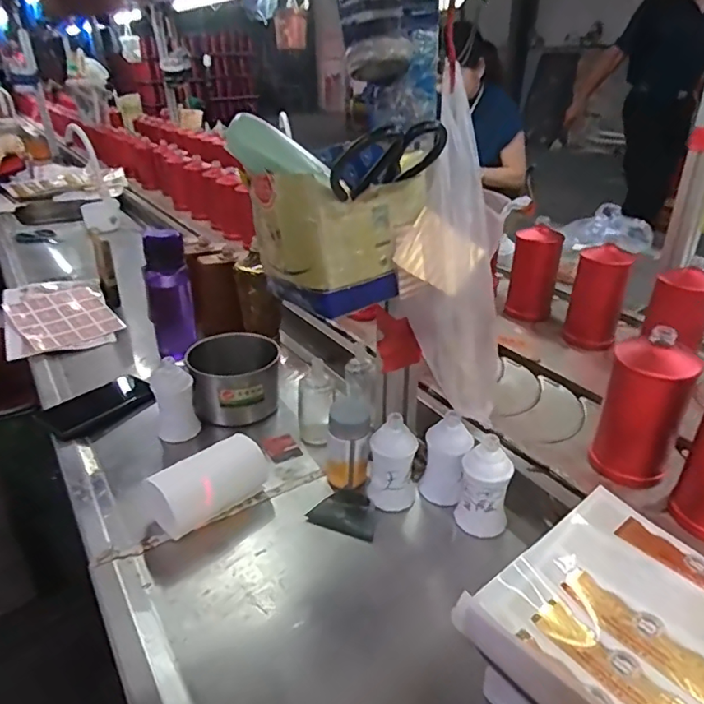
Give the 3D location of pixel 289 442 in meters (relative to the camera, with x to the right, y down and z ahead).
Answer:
(-0.089, 0.129, 0.764)

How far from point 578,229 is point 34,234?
5.096 ft

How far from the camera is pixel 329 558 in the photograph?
677 millimetres

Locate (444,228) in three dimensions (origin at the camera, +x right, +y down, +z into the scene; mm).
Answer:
(91, -121, 527)

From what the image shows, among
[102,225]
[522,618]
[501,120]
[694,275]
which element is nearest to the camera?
[522,618]

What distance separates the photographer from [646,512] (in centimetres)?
61.3

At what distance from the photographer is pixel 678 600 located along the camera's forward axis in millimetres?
482

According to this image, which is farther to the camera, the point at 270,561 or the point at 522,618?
the point at 270,561

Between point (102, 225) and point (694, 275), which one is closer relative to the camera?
point (694, 275)

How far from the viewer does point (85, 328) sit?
41.39 inches

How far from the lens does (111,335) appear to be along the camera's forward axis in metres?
1.04

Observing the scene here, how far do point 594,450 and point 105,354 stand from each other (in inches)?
33.67

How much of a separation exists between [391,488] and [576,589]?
227 millimetres

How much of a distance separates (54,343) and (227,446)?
54.2 centimetres

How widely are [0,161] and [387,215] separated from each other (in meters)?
2.12

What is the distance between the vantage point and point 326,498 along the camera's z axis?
0.66 metres

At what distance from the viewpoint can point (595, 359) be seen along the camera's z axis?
87.2cm

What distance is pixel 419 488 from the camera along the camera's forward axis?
68.6 centimetres

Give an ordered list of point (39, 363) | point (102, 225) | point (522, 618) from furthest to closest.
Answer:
1. point (102, 225)
2. point (39, 363)
3. point (522, 618)

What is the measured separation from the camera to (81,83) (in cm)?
166.2

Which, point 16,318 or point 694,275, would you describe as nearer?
point 694,275

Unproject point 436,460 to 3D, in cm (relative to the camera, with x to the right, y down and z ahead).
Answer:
(10.3, 13.2, 65.5)

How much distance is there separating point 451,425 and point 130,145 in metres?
2.04
